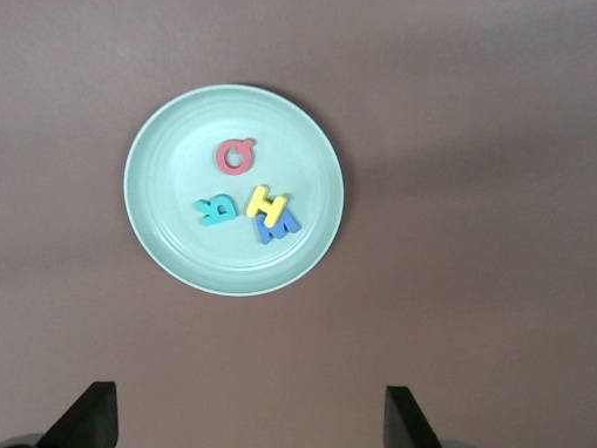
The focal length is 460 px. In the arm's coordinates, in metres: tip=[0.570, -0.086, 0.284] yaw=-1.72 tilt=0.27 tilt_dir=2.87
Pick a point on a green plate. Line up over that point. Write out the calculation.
Green plate: at (235, 262)
Going straight down, the gripper lands at: (278, 202)
Offset right in the picture ~ -0.045 m
Offset up in the picture ~ -0.065 m
Picture right, in the arm's axes = (cos(yaw), sin(yaw)) = (cos(-1.72), sin(-1.72)) = (-0.149, -0.989)
Picture up, in the arm's axes = (-sin(yaw), cos(yaw)) = (0.989, -0.149)
Move = offset right * picture right + offset up * picture up = -0.045 * (-0.149, -0.989) + (-0.065) * (0.989, -0.149) = (-0.058, 0.054) m
New position = tip + move = (0.570, -0.086) + (-0.058, 0.054) = (0.512, -0.032) m
Length of the move = sqrt((-0.058)**2 + 0.054**2) = 0.079 m
Lined up to begin with (within 0.02 m)? 0.079 >= 0.02, so no
